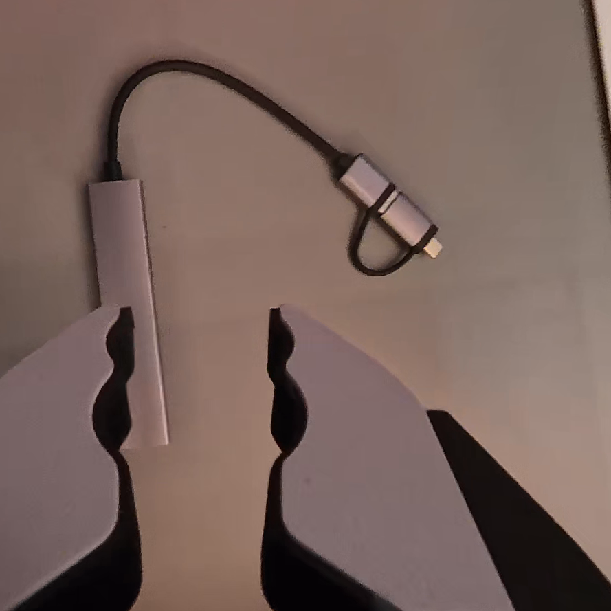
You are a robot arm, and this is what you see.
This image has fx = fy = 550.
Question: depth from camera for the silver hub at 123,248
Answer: 21.1 cm

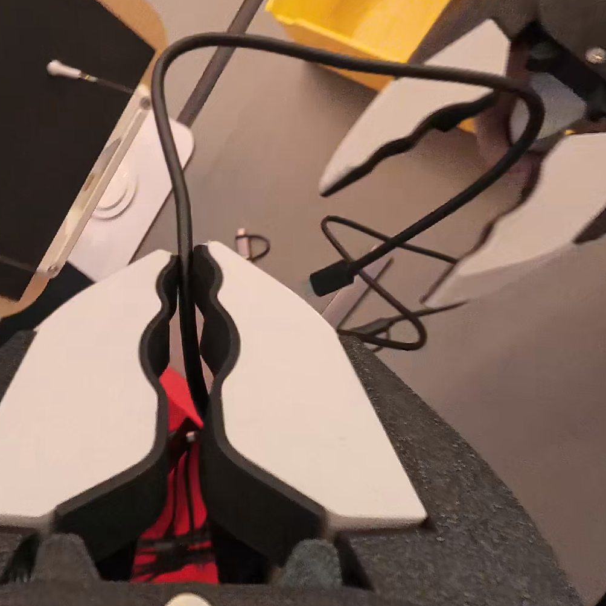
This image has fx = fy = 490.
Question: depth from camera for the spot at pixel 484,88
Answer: 21.3 cm

